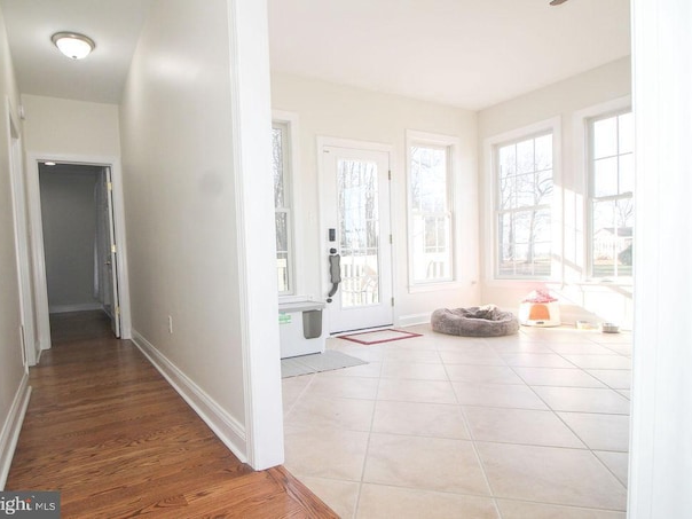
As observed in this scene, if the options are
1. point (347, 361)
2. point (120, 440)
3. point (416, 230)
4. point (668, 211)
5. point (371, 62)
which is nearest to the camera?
point (668, 211)

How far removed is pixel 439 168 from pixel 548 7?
232cm

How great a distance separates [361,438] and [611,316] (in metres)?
3.49

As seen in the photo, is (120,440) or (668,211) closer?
(668,211)

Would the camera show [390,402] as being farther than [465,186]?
No

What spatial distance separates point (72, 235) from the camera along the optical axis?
674cm

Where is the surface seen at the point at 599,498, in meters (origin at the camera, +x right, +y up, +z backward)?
(0.86, -0.81, -1.38)

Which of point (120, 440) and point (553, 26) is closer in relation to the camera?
point (120, 440)

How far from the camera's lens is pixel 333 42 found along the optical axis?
138 inches

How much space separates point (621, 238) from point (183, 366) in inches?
166

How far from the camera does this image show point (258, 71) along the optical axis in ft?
5.23

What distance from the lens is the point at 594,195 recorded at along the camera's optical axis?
4.34 metres

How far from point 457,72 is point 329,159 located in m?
1.60

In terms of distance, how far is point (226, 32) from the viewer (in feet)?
5.33

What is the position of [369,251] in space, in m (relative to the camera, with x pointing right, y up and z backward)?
(0.26, 0.09, -4.57)

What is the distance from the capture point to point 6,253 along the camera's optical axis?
2.27m

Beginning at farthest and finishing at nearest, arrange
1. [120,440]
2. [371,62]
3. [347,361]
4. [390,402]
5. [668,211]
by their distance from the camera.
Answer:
[371,62]
[347,361]
[390,402]
[120,440]
[668,211]

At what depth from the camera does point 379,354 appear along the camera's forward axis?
3.47 meters

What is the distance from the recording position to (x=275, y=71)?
13.1 ft

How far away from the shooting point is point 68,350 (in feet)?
13.0

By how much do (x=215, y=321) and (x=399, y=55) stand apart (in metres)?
3.06

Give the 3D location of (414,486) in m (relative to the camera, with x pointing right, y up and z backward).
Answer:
(0.25, -0.82, -1.47)

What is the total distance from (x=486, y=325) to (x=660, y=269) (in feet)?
11.8
